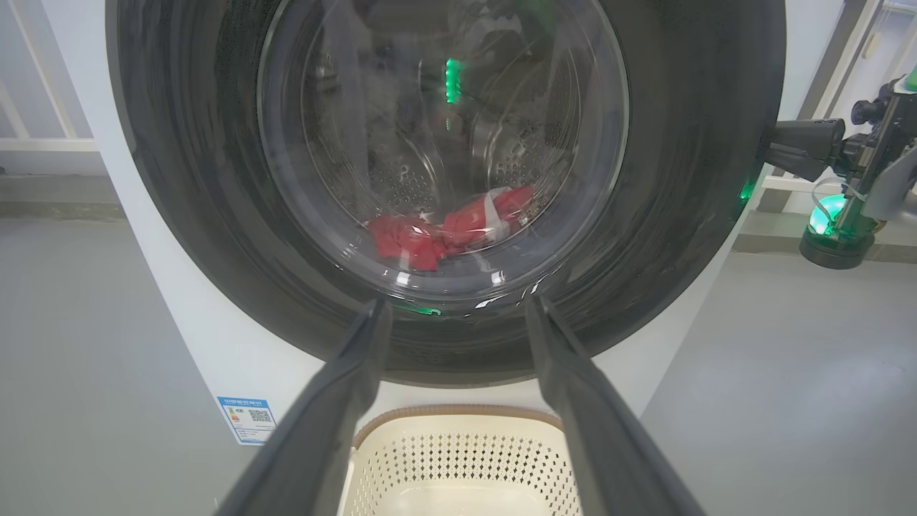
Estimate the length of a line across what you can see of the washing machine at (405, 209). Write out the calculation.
Real size ≈ 53.7 cm
Opposite edges: (125, 209), (743, 209)
Size in the image = 743 - 125 = 618 px
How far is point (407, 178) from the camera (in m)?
0.39
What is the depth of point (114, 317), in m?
0.79
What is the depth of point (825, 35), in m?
0.24
